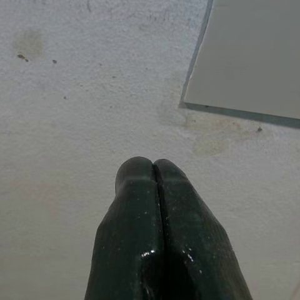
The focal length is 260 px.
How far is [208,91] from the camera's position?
24.3cm

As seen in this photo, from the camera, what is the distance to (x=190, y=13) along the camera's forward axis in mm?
209

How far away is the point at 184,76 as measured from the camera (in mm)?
234

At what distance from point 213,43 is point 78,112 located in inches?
5.29

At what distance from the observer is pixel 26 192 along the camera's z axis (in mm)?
271

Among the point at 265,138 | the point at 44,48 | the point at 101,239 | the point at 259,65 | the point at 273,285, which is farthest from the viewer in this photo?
the point at 273,285

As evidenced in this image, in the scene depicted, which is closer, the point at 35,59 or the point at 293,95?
the point at 35,59

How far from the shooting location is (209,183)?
11.78 inches

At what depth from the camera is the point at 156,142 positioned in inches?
10.38

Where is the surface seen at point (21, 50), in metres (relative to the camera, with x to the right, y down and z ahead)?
(-0.107, -0.083, 0.203)

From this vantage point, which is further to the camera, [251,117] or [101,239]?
[251,117]

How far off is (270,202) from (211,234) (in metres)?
0.301

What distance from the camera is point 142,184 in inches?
2.94

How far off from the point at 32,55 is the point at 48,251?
242mm

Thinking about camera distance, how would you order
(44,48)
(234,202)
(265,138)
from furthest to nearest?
(234,202), (265,138), (44,48)

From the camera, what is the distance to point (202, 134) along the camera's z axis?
0.873ft

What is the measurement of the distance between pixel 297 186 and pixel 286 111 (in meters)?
0.109

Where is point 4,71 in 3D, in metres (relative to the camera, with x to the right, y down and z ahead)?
(-0.125, -0.067, 0.209)

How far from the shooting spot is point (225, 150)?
0.920 ft

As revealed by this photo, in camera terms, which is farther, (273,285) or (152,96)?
(273,285)

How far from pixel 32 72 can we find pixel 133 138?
111 millimetres

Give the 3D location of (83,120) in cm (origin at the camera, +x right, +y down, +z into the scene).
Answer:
(-6.4, -2.8, 24.0)

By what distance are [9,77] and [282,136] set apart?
0.908ft
